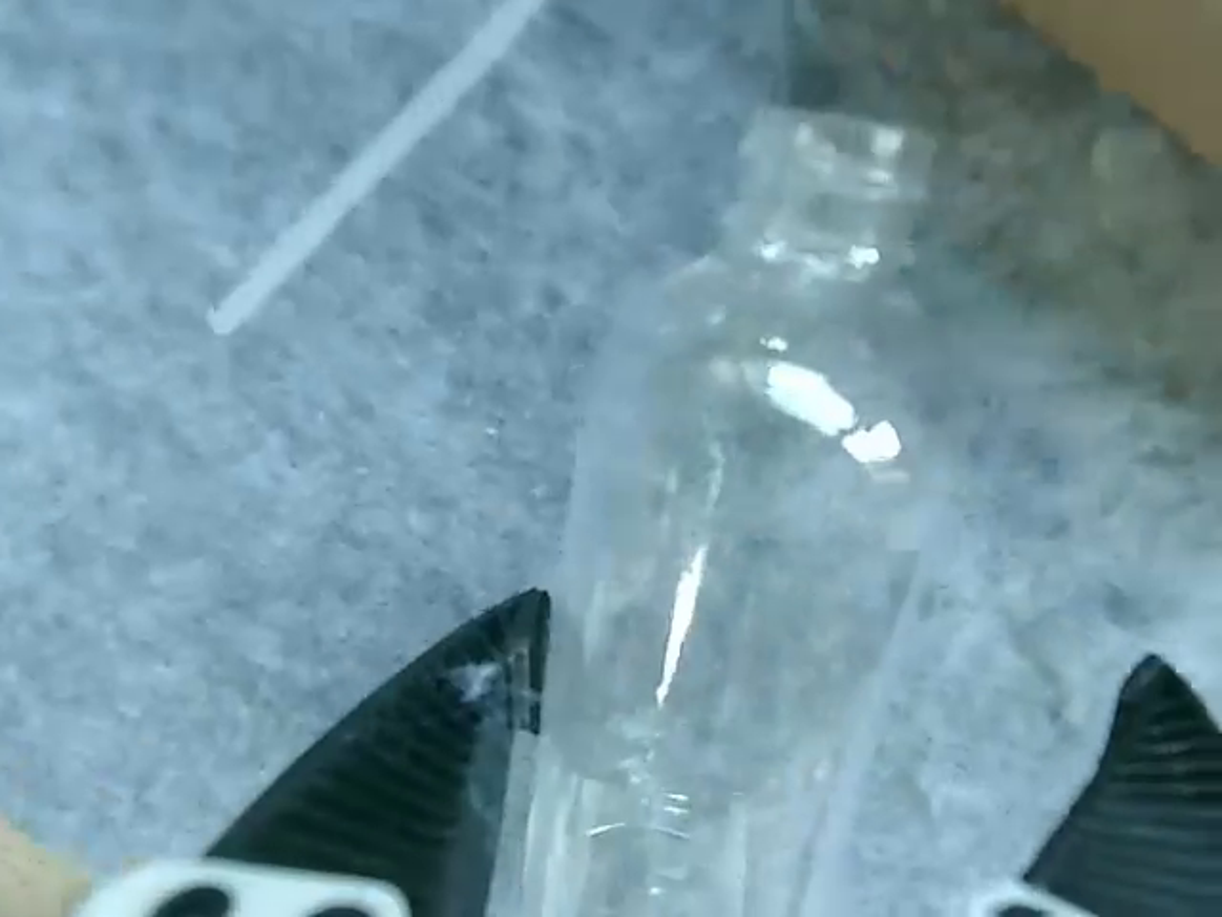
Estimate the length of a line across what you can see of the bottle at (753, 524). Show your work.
Actual size: about 5.0 cm
Opposite edges: (571, 500), (919, 546)
Size in pixels = sqrt((919 - 571)^2 + (546 - 500)^2) = 351 px
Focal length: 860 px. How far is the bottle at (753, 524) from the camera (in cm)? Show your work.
Distance = focal length * actual size / size in pixels = 860 * 5.0 / 351 = 12.3 cm
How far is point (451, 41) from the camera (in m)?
0.10
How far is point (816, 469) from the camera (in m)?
0.12
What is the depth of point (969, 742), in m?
0.13
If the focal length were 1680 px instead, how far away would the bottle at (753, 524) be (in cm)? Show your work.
Distance = focal length * actual size / size in pixels = 1680 * 5.0 / 351 = 23.9 cm
